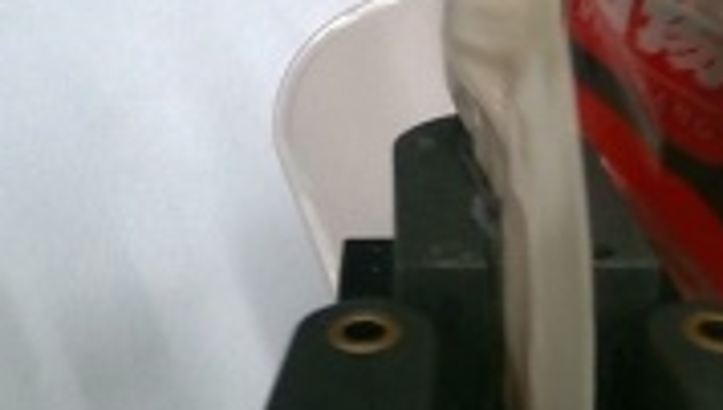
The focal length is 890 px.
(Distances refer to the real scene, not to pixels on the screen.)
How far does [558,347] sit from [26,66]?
0.862ft

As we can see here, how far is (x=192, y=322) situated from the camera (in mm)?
240

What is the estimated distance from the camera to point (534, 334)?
0.258 feet

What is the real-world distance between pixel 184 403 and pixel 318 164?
95mm

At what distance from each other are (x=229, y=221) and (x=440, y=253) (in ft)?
0.58

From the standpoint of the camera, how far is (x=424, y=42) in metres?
0.17

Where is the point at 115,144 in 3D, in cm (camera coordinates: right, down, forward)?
(-7.5, -1.9, 27.5)

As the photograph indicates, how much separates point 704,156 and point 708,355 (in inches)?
2.46

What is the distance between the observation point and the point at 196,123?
0.898ft

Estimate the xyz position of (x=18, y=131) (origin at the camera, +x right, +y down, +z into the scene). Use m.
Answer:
(-0.109, -0.024, 0.285)

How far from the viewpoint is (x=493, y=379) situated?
8.2cm

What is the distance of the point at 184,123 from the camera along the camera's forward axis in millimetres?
275

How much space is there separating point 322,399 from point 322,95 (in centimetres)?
10.4

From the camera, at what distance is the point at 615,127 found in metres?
0.14

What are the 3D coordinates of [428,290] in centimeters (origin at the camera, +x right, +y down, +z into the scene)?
(0.6, 0.8, 8.0)

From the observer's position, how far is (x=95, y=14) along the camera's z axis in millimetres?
307

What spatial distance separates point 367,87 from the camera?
171 mm
